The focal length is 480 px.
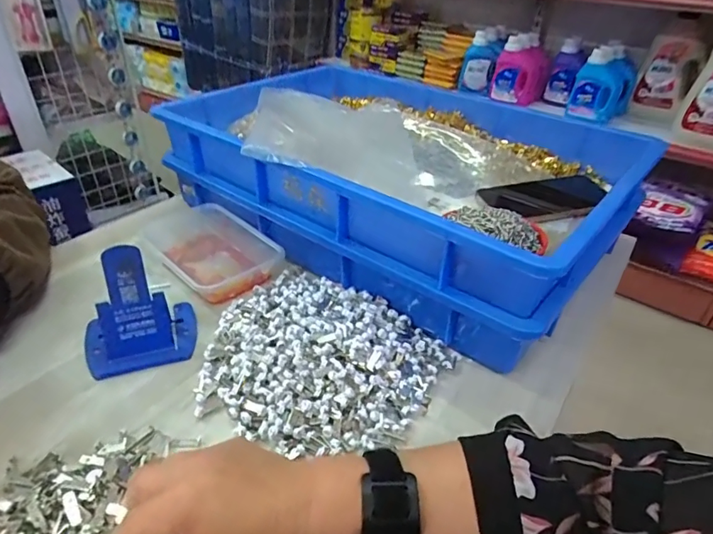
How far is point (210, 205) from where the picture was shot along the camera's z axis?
0.641 m

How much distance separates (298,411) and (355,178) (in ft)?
1.095

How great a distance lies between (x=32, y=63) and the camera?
1.400m

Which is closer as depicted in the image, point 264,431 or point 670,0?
point 264,431

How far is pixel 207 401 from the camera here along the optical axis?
0.420 m

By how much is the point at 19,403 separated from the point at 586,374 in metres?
1.431

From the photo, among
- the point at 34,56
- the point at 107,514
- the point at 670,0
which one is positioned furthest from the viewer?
the point at 34,56

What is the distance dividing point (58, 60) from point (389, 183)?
1.377 metres

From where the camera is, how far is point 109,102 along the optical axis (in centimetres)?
160.6

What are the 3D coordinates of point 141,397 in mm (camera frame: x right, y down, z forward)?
(-187, 113, 420)

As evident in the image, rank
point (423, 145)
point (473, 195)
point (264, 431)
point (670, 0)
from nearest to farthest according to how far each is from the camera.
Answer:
point (264, 431), point (473, 195), point (423, 145), point (670, 0)

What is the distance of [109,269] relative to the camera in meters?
0.439

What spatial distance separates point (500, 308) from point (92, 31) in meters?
1.580

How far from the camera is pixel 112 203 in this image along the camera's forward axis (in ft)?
5.815

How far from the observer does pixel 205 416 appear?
409mm

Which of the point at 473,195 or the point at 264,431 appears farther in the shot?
the point at 473,195

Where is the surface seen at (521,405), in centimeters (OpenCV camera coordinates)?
(14.8, 12.4, 43.2)

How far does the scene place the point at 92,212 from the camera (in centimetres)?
175.2

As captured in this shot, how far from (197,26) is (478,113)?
2.145 metres

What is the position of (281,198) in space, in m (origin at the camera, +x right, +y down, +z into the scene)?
(-0.084, -0.077, 0.545)

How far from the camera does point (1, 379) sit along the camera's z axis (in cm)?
43.5

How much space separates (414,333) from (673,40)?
117.0 cm
